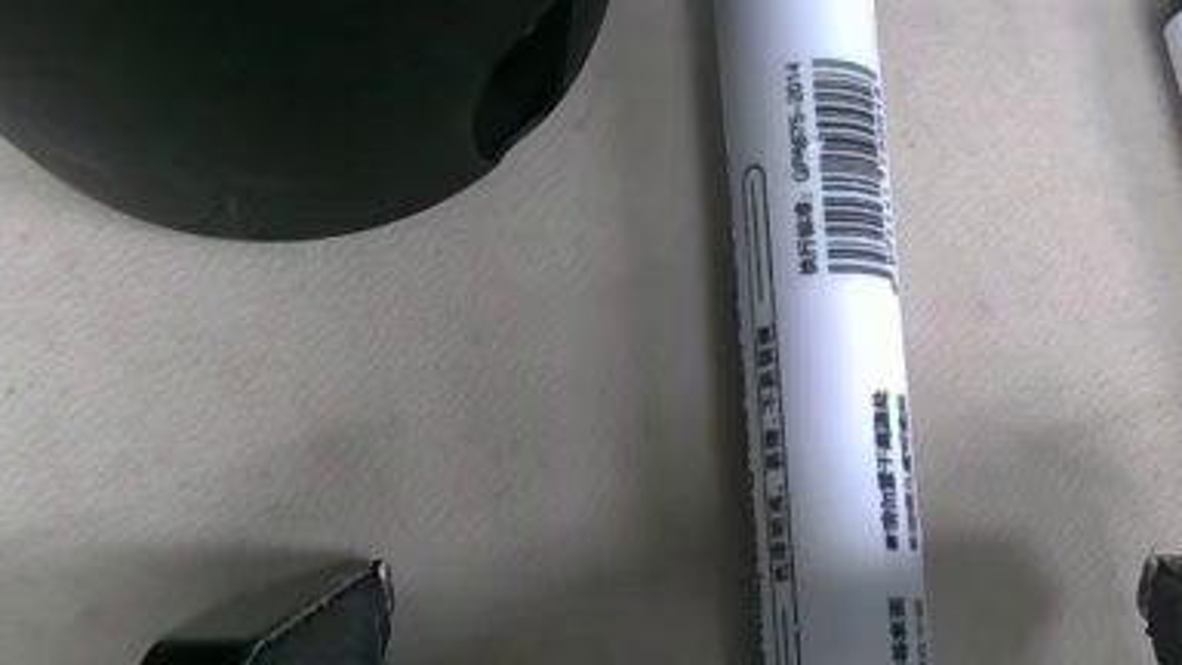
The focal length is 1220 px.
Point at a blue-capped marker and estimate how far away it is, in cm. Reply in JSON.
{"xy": [835, 463], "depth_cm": 10.0}
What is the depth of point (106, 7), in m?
0.073
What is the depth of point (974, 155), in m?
0.119
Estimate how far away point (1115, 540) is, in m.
0.113
